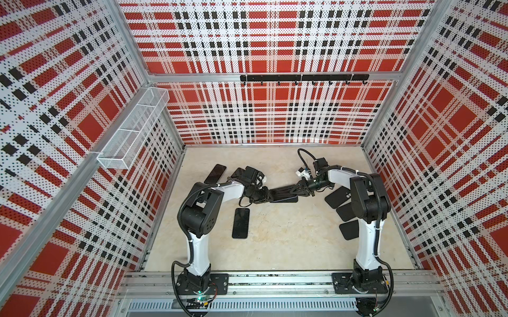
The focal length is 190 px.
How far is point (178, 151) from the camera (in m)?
1.259
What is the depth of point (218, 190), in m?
0.580
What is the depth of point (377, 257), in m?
0.621
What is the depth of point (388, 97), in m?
0.994
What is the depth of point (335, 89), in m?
0.987
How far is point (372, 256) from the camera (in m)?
0.625
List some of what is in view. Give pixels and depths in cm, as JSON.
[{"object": "black smartphone", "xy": [240, 230], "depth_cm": 88.3}, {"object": "white wire mesh shelf", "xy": [120, 152], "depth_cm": 69.2}, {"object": "aluminium front rail", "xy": [267, 291], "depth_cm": 74.2}]
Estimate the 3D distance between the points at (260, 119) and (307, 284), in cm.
85.1
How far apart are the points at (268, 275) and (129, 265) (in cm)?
57.4
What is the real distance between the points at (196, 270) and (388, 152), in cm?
106.2
